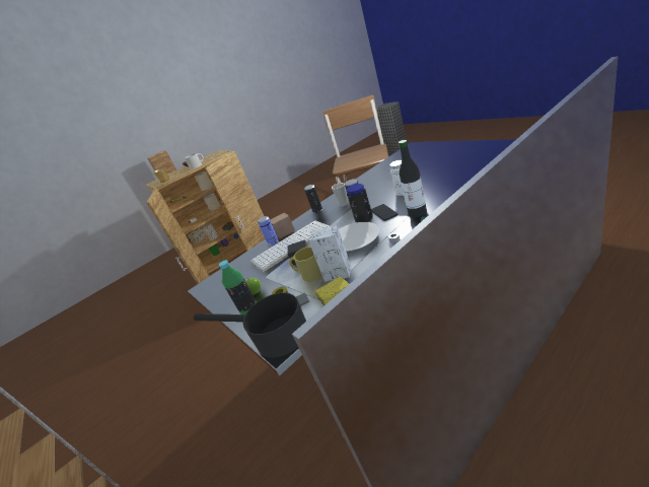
Which of the pot at x=268, y=321 and the jar at x=359, y=203 is the camera farther from?
Answer:
The jar.
In this picture, how far from the camera is the box at x=282, y=225 in m?
Answer:
1.59 m.
At what distance from the camera does the spot at x=317, y=206 appear in m?
Answer:
1.71 m.
Of the spot at x=615, y=218 and the spot at x=148, y=352, which has the smaller depth?
Answer:
The spot at x=615, y=218.
The spot at x=346, y=205 is how far from the camera in m?
Answer:
1.69 m.
What's the camera depth reading for the spot at x=250, y=213 in m?
Answer:
2.57 m.
